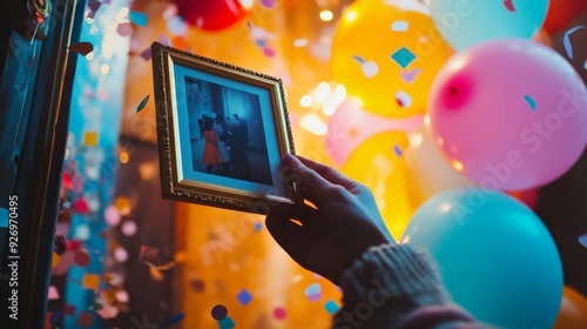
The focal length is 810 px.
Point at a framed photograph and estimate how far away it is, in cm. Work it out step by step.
Location: (222, 134)
Edges: (157, 42), (274, 210)
Apparent size = √((274 − 157)² + (210 − 42)²) = 205 px
True size ≈ 23.8 cm
Distance = focal length × true size ÷ apparent size = 810 × 23.8 ÷ 205 = 94.0 cm
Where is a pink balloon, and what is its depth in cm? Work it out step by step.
Location: (361, 128)
Edges: (326, 136), (420, 115)
Apparent size = √((420 − 326)² + (136 − 115)²) = 96 px
True size ≈ 18.3 cm
Distance = focal length × true size ÷ apparent size = 810 × 18.3 ÷ 96 = 154.4 cm
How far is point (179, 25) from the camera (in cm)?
167.4
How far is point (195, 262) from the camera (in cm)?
177.8
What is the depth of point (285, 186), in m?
0.951
